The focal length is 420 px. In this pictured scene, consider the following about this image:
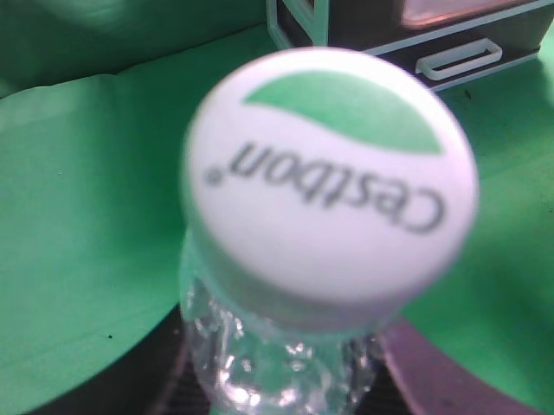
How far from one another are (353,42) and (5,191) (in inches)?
17.53

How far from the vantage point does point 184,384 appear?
0.076 meters

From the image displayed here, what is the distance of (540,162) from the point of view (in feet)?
1.671

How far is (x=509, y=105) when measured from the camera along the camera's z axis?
1.857 feet

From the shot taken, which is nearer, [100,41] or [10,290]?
[10,290]

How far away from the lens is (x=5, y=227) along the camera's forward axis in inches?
19.20

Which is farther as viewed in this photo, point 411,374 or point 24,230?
point 24,230

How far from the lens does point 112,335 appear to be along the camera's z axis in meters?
0.412

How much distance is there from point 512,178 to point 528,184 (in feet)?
0.057

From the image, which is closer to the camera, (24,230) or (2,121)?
(24,230)

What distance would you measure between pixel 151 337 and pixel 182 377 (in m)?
0.012

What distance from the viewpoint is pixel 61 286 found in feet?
1.453

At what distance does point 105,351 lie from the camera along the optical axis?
40.3 centimetres

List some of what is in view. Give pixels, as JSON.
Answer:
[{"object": "water bottle", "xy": [328, 191]}]

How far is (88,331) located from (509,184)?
47.8 cm

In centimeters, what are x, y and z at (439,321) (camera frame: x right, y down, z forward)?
(15.4, 12.1, 40.7)

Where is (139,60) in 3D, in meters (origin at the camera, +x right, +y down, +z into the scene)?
(-0.207, -0.202, 0.649)

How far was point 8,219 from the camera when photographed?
0.494 metres
